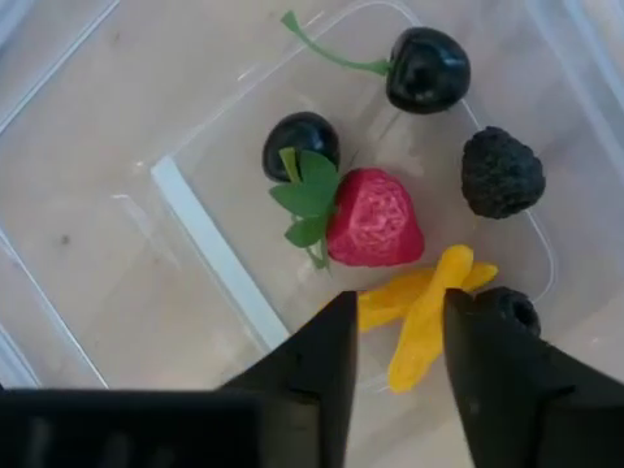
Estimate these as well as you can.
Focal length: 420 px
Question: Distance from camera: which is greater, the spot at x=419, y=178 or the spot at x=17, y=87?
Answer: spot at x=17, y=87

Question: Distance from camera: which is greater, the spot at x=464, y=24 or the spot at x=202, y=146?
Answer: spot at x=202, y=146

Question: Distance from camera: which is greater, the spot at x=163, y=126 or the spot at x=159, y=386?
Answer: spot at x=159, y=386

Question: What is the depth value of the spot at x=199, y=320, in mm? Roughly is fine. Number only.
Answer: 185

